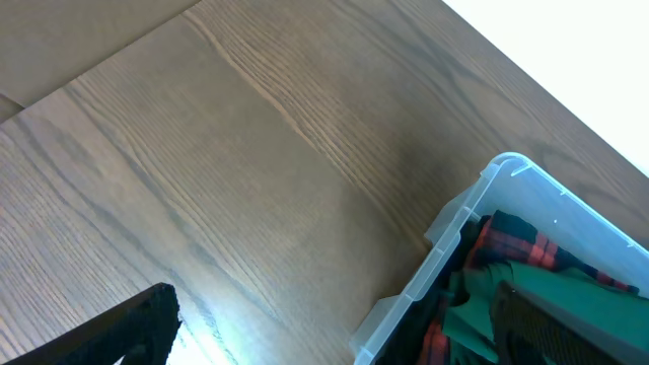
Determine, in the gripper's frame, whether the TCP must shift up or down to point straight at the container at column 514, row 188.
down
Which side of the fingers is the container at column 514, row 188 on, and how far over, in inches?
8.2 inches to the right
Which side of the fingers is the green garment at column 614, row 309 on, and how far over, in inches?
10.4 inches to the right
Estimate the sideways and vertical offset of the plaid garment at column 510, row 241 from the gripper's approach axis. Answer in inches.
7.9 inches to the right, 5.6 inches down
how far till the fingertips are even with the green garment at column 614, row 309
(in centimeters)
14.7 centimeters
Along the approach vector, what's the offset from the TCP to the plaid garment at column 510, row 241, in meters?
0.222 meters
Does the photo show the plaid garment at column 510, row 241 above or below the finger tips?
above
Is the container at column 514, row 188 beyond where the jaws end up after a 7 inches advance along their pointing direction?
yes
